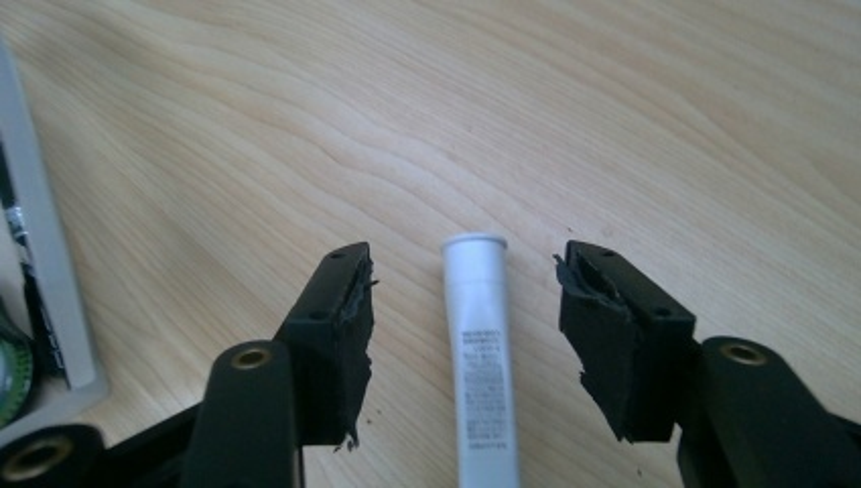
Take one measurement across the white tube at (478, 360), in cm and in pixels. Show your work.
Real size ≈ 1.9 cm
Endpoints: (453, 362), (507, 359)
Size in the image = √((507 - 453)² + (362 - 359)²) = 54 px
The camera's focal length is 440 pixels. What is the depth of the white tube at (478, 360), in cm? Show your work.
Distance = focal length × real size / size in the image = 440 × 1.9 / 54 = 15.5 cm
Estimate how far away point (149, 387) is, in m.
0.17
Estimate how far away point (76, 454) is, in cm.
5.4
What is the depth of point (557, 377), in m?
0.17
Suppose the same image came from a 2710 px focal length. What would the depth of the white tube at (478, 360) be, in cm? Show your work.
Distance = focal length × real size / size in the image = 2710 × 1.9 / 54 = 95.4 cm
